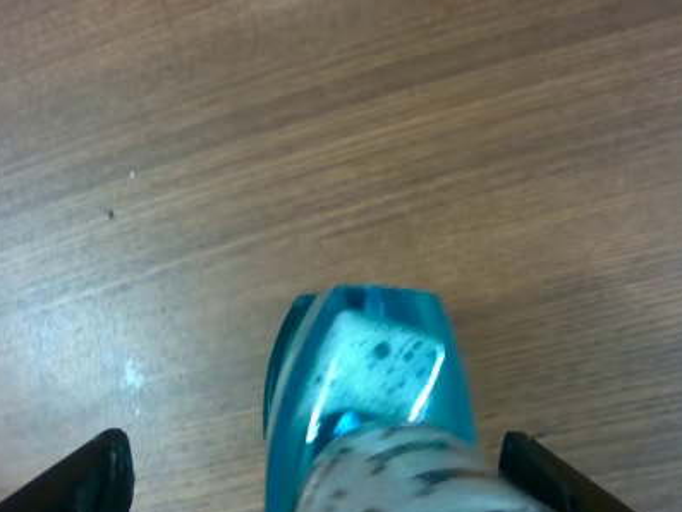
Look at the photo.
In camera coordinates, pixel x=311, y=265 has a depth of 23.5 cm.
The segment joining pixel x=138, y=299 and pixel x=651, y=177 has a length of 21.9 cm.
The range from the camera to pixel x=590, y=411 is 22.0 cm.
